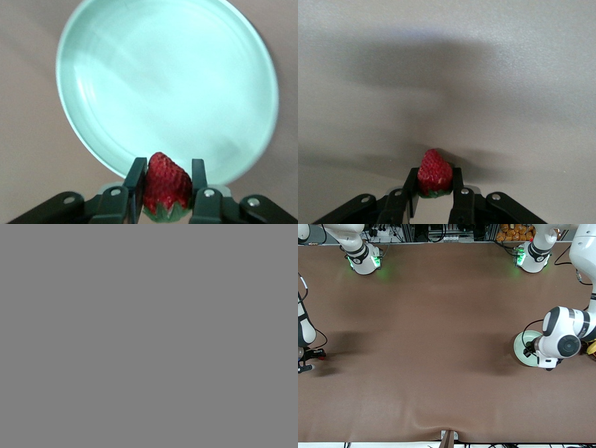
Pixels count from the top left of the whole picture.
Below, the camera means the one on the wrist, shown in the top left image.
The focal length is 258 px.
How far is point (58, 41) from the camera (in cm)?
26.0
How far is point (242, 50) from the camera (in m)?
0.21
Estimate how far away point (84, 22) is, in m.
0.22
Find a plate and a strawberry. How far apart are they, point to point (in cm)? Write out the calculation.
Plate: pixel (103, 30), depth ≈ 23.2 cm
Strawberry: pixel (165, 181), depth ≈ 13.6 cm
Difference in the image plane ≈ 11.9 cm
Depth difference = 23.2 - 13.6 = 9.6 cm
Straight-line distance = sqrt(difference in the image plane^2 + depth difference^2) = sqrt(11.9^2 + 9.6^2) = 15.3 cm
